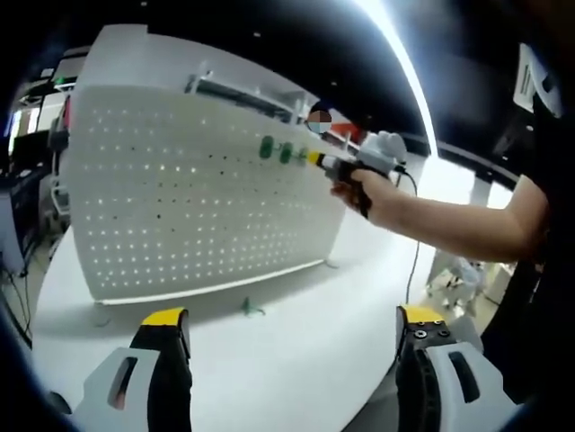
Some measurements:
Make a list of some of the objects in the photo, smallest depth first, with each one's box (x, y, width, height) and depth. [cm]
white pegboard: [69, 86, 275, 215], 25.3 cm
small green object: [259, 136, 15, 23], 33.6 cm
small green object: [242, 297, 24, 20], 36.3 cm
small green object: [279, 142, 14, 23], 37.1 cm

